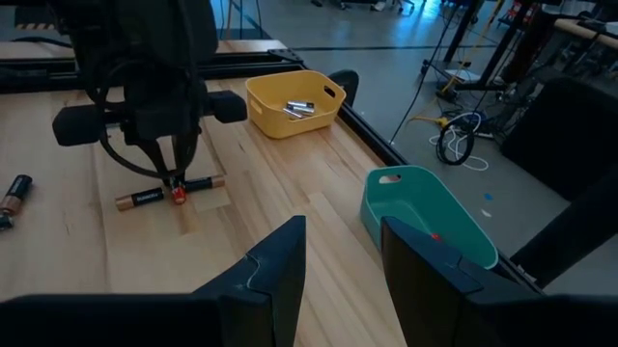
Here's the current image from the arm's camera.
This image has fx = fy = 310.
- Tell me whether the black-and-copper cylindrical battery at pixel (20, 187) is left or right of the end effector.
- From what I can see, left.
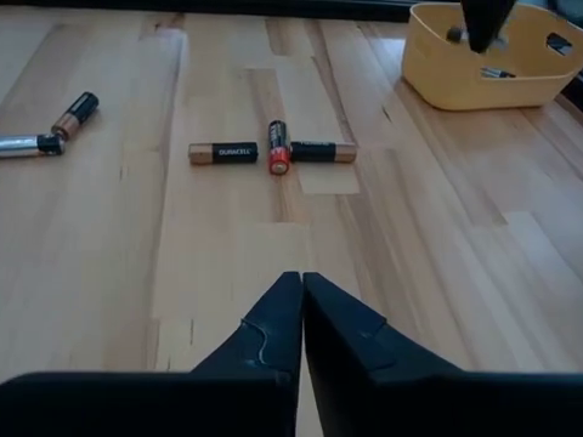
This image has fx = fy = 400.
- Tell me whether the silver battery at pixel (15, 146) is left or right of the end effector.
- From what I can see, left.
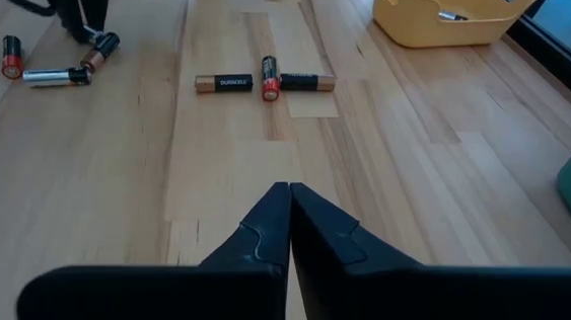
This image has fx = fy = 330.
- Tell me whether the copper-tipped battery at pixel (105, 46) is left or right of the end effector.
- From what I can see, left.
